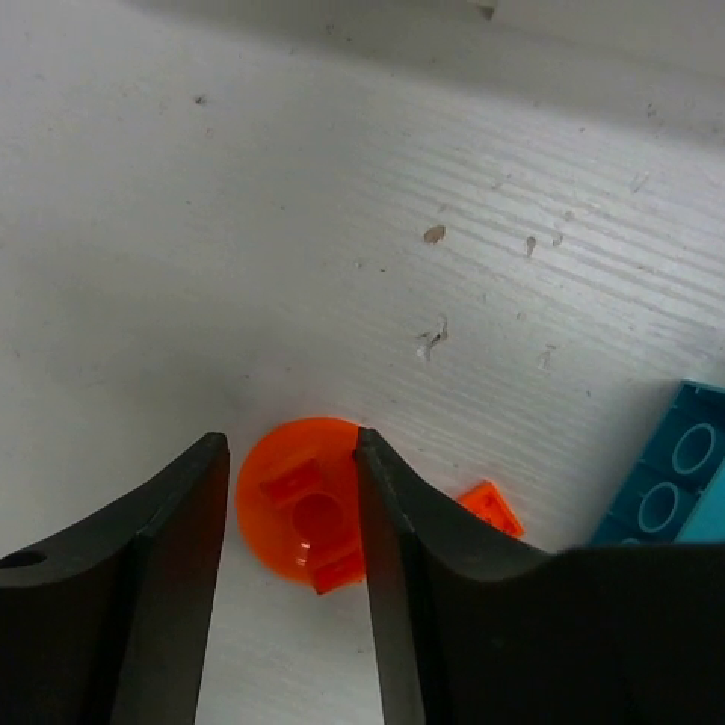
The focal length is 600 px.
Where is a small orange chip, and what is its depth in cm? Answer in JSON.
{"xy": [493, 505], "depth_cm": 15.7}
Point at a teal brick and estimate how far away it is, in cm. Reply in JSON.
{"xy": [695, 476], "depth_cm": 13.3}
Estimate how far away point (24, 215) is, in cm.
16.1
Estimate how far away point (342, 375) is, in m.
0.159
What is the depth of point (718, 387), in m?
0.137
